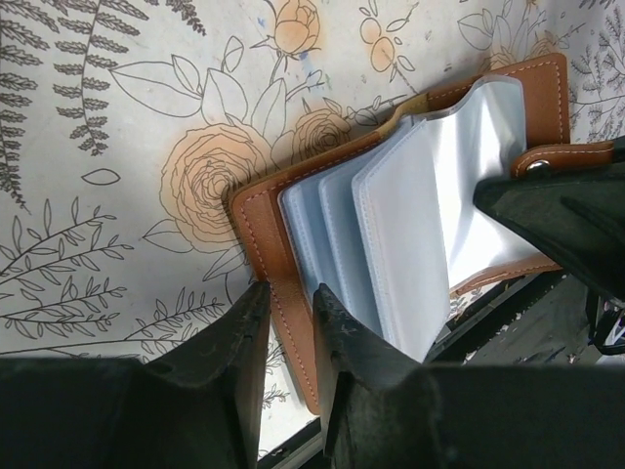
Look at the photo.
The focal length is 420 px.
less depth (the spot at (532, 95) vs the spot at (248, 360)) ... the spot at (248, 360)
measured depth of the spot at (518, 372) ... 34 mm
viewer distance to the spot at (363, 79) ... 156 mm
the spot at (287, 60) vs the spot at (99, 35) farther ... the spot at (287, 60)
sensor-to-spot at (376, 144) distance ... 156 mm
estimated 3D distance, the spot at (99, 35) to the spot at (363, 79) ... 90 mm
